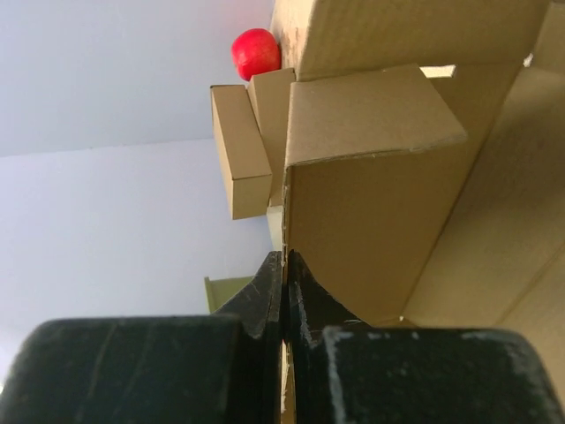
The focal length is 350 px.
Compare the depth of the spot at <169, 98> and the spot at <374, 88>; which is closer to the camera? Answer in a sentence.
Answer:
Looking at the spot at <169, 98> and the spot at <374, 88>, what sits nearer the lens is the spot at <374, 88>.
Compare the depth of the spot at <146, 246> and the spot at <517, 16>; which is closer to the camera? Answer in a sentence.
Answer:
Looking at the spot at <146, 246> and the spot at <517, 16>, what sits nearer the lens is the spot at <517, 16>.
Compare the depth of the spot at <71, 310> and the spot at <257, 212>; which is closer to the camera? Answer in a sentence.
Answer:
Looking at the spot at <71, 310> and the spot at <257, 212>, what sits nearer the lens is the spot at <257, 212>.
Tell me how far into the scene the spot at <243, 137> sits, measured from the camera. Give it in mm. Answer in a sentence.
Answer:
The camera's distance to the spot at <243, 137> comes out to 462 millimeters.
